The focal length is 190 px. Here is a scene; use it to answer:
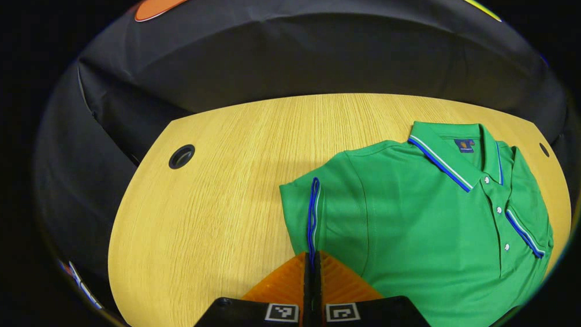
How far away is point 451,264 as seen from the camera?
0.290 ft

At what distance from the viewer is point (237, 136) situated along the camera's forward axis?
0.263 metres

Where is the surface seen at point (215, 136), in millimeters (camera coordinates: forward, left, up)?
(275, 119, 50)

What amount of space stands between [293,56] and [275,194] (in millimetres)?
234

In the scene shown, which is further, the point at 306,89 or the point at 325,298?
the point at 306,89

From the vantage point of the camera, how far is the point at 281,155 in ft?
0.722

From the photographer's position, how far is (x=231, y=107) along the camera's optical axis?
32.9 centimetres

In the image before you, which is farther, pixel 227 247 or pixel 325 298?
pixel 227 247

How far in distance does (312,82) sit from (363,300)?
32.3 cm

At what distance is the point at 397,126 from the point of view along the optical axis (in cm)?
22.1

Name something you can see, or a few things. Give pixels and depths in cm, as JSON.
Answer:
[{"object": "shirt", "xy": [427, 228], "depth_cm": 12.1}, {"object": "sleeve", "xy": [321, 216], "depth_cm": 15.6}]

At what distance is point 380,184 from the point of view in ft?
0.546

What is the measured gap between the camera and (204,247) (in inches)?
6.09

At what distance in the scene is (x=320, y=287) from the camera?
0.262 feet

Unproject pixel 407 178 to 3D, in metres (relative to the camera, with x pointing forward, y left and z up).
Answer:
(0.163, -0.120, -0.015)

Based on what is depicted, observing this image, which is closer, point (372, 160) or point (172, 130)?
point (372, 160)

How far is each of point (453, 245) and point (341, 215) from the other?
116mm

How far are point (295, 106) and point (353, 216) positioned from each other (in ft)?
0.708
